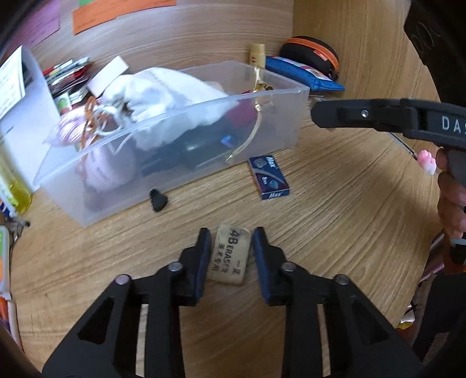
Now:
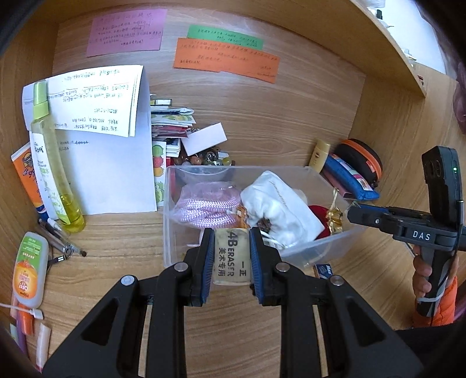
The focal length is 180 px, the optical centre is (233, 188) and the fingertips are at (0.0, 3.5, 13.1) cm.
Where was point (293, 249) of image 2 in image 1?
[156, 120]
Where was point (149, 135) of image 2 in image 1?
[47, 93]
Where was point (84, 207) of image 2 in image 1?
[29, 186]
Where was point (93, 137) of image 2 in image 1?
[12, 118]
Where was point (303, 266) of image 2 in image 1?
[225, 161]
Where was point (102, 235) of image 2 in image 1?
[41, 202]
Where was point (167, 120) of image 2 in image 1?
[66, 75]
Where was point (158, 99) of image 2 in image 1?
[63, 64]
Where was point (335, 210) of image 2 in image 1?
[259, 85]
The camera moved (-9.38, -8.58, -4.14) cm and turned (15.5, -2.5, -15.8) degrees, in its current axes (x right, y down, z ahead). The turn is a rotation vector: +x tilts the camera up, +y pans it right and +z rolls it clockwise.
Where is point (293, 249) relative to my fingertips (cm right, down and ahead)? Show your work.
Match in image 1: (156, 120)
Lens distortion: too large to triangulate
Depth ~ 15.7 cm
Right of the camera ~ 5.8 cm
Down from the camera ~ 5.9 cm
From the fingertips = (right, down, depth) - fingertips = (5.8, 5.9, 15.7) - (0.0, 3.5, 13.1) = (5.8, 2.4, 2.6) cm
Between the fingers? no
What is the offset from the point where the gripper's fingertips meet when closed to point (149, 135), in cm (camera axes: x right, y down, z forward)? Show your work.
Match in image 1: (47, 93)
Lens distortion: too large to triangulate
Depth ~ 19.6 cm
Right of the camera ~ -10.3 cm
Down from the camera ~ -6.4 cm
From the fingertips = (right, down, depth) - fingertips = (-10.3, -6.4, 19.6) - (0.0, 3.5, 13.1) = (-10.3, -9.9, 6.5) cm
Between the fingers? no
